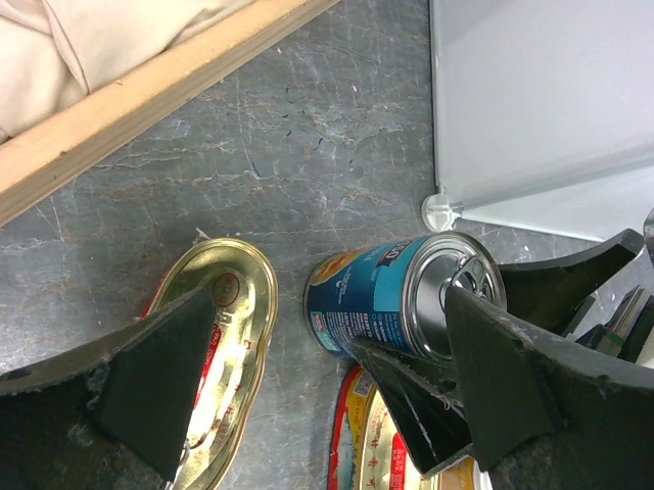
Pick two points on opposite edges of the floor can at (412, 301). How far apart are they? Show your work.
Actual size ~ 13.4 cm
Edge pixels: (308, 322), (503, 284)
Size in the image = sqrt((503 - 308)**2 + (322 - 284)**2) = 199 px
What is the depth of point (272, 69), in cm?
30.8
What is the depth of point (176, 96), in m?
0.239
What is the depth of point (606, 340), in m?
0.162
